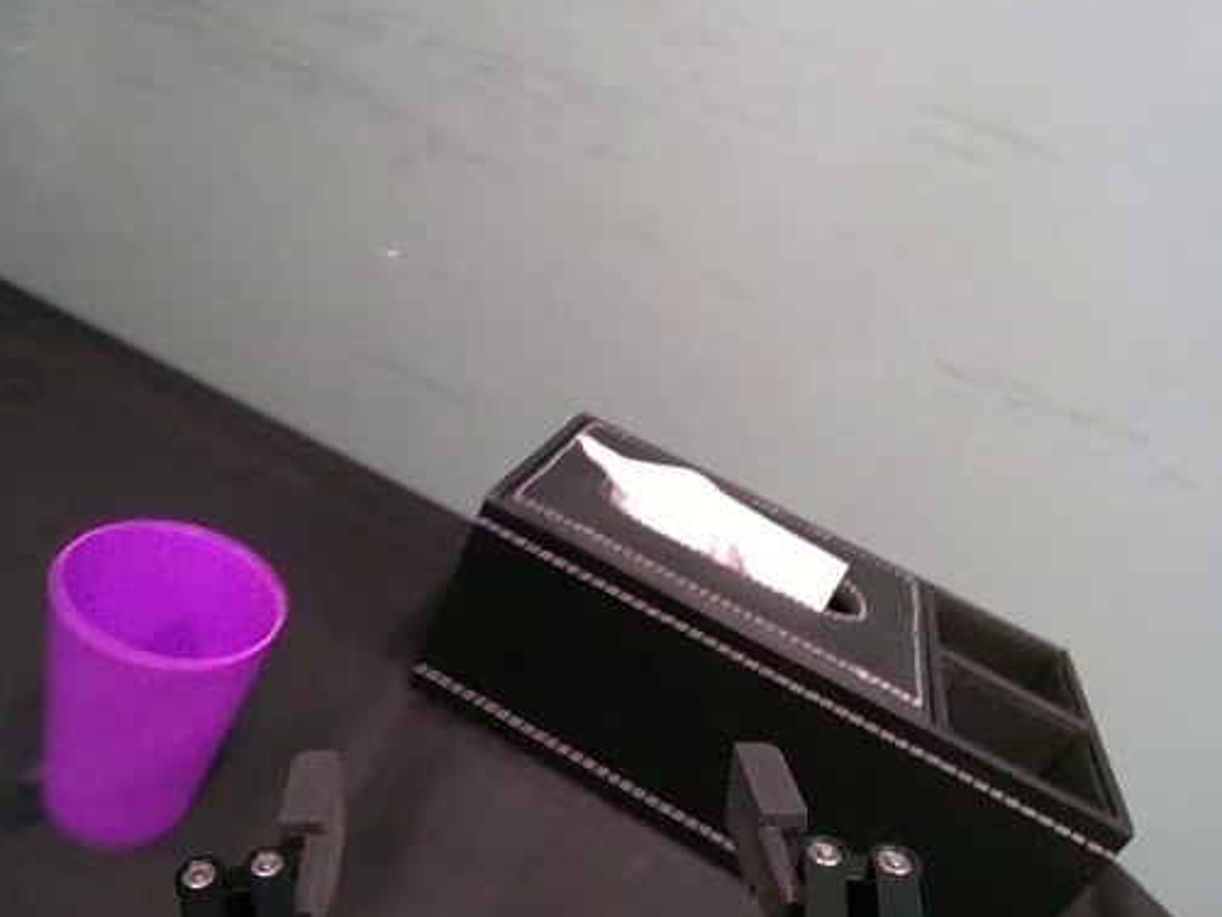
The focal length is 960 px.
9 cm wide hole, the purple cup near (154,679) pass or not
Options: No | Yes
Yes
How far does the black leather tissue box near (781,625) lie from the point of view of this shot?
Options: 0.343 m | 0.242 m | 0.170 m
0.343 m
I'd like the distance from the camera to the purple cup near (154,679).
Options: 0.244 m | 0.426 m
0.244 m
